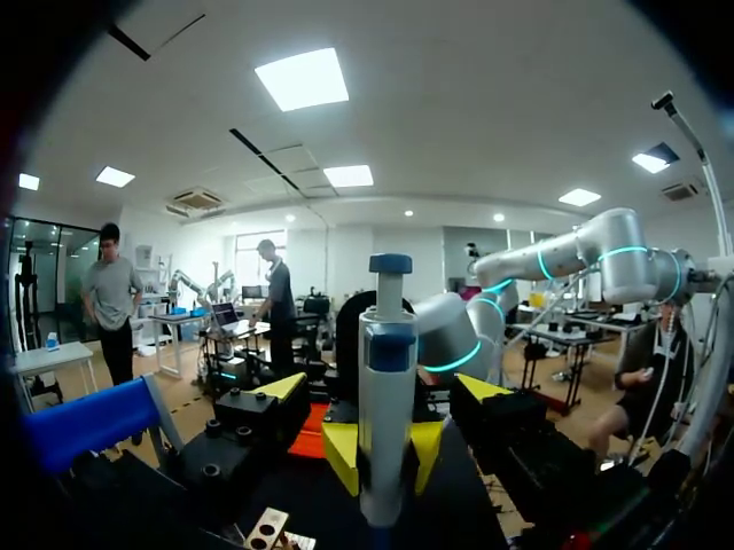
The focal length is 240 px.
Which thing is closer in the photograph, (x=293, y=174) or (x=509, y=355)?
(x=293, y=174)

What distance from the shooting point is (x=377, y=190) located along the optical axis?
3.653 meters

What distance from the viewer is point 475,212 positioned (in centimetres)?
417.3

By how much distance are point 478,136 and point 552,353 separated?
359.5 centimetres

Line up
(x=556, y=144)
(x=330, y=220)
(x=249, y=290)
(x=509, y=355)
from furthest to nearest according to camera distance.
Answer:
(x=249, y=290)
(x=330, y=220)
(x=509, y=355)
(x=556, y=144)

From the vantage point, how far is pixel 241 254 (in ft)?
18.270

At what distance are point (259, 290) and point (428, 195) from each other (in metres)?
4.442

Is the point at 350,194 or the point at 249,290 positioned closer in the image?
the point at 350,194

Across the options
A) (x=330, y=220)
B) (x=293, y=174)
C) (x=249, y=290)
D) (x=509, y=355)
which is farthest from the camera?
(x=249, y=290)

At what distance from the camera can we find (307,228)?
5.254 m

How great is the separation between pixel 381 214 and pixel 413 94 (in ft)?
10.179

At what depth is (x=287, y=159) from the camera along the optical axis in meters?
2.452

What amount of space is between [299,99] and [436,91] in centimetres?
106.2

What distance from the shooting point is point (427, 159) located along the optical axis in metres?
2.607

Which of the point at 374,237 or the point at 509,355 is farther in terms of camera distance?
the point at 374,237

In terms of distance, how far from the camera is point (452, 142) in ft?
7.121

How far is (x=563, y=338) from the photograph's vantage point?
5.195ft

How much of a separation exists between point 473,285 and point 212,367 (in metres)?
5.101

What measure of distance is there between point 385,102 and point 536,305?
436.5cm

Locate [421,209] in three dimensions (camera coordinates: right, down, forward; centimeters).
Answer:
(76.9, -139.5, 417.4)

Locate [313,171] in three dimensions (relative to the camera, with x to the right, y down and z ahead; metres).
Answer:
(-0.842, -1.502, 2.835)

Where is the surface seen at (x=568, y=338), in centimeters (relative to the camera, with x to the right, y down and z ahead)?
(159.2, 43.5, 155.8)

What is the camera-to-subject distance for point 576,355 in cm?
155.3
